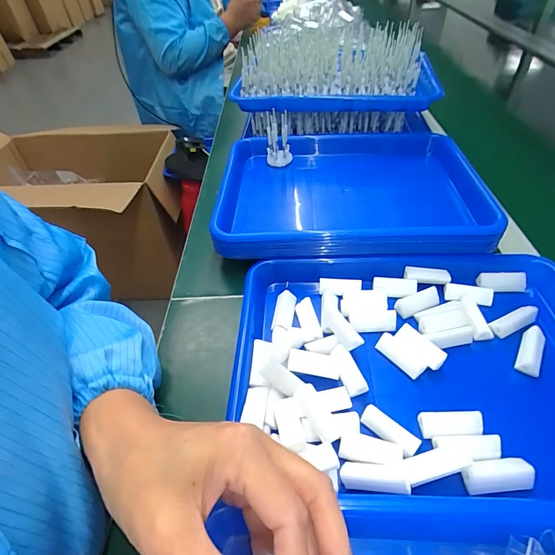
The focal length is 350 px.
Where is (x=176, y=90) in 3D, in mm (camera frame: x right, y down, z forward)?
(-384, -709, 1332)

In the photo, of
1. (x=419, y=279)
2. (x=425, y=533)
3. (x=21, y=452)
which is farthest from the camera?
(x=419, y=279)

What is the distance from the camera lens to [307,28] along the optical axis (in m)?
0.89

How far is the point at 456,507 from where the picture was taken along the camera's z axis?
0.23 m

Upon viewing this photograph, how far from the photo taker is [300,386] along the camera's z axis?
29.6 cm

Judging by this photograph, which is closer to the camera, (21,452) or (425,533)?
(21,452)

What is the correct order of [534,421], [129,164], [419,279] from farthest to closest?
[129,164] → [419,279] → [534,421]

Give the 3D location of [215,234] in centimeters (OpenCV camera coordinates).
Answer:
(-7.1, -5.0, 40.3)

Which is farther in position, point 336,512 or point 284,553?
point 336,512

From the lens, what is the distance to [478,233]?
0.37 metres

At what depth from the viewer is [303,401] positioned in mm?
291

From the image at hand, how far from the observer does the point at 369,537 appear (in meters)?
0.24

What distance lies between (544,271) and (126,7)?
4.609ft

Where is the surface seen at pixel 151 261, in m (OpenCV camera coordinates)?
(-0.385, -0.049, 1.078)

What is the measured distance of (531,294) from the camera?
14.63 inches

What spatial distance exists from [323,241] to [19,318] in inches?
11.19

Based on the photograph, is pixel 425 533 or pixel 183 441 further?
pixel 425 533

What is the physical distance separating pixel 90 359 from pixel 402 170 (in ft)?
1.70

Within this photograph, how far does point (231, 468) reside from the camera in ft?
0.55

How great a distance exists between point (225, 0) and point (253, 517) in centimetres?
156.6

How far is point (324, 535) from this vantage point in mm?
170

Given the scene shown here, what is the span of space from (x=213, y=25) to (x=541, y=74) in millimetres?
1511

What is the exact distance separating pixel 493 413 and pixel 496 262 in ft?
0.54
